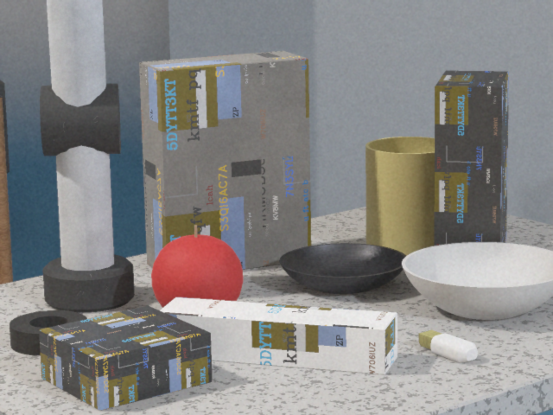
Under 0.7 m from the camera, the plug at (x=448, y=346)? Write 1 for yes and 0 for no.
Answer: 0
Estimate the true distance between the box at (x=227, y=153) and the bowl at (x=343, y=265).
Answer: 0.15 m
How far off is the bowl at (x=343, y=265) from whoever took this picture?
Answer: 1.56 m
Point (x=377, y=347) nearer to the lens than the mug at (x=400, y=193)? Write 1 for yes and 0 for no.
Answer: 1
